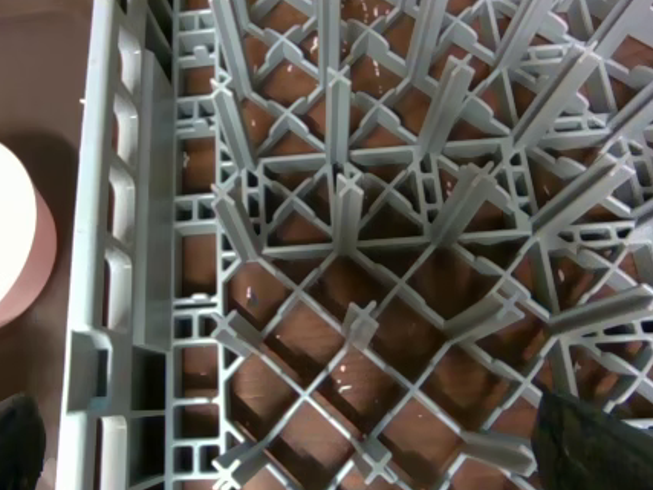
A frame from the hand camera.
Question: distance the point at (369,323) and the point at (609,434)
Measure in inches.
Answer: 4.6 in

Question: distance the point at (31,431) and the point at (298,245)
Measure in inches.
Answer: 7.6 in

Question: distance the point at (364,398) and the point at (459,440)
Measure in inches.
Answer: 2.0 in

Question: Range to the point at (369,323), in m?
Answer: 0.191 m

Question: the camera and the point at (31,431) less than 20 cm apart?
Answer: yes

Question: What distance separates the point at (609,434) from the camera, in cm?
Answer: 7.7 cm

